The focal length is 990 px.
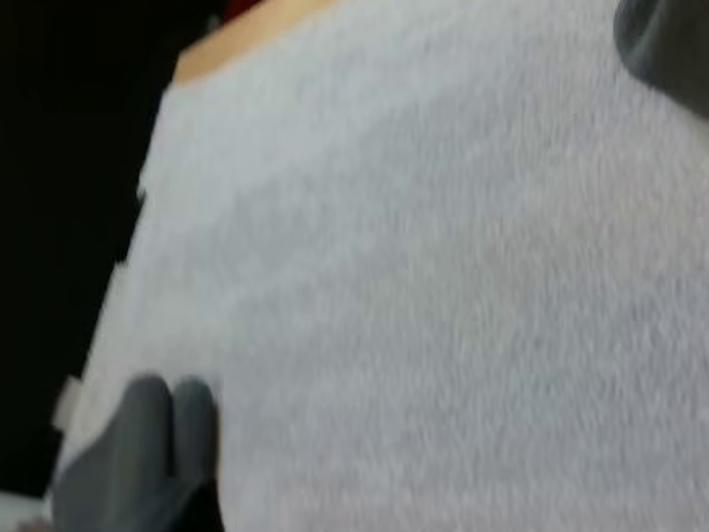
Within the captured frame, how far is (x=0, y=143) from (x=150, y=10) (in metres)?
0.227

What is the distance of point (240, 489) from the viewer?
0.632 m

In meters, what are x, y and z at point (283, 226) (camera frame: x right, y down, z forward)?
(-0.052, -0.029, 0.730)

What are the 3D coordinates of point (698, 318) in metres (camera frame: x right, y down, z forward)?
(0.144, 0.022, 0.407)

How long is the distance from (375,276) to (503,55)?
0.154 meters

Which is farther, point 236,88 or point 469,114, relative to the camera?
point 236,88

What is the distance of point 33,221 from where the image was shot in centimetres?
108.7

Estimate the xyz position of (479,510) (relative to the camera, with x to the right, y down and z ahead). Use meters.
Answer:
(0.059, 0.116, 0.461)

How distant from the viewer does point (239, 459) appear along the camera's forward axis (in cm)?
64.7

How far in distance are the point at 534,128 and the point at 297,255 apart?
21.7 cm

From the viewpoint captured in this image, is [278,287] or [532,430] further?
[278,287]

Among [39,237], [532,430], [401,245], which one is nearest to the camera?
[532,430]

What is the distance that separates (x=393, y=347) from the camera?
1.859ft

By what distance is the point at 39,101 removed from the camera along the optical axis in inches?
42.89

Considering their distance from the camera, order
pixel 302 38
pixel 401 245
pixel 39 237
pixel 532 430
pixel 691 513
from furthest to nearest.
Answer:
pixel 39 237
pixel 302 38
pixel 401 245
pixel 532 430
pixel 691 513

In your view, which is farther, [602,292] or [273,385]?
[273,385]

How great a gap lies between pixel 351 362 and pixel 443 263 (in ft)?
0.281

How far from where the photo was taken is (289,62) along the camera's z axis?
0.842 meters

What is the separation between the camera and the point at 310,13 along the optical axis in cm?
85.3

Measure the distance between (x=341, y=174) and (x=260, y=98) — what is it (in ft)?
0.631

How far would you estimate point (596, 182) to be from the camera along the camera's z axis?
491 millimetres

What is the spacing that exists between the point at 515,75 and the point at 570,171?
0.097 metres

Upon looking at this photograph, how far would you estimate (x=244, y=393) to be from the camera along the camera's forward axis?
26.64 inches
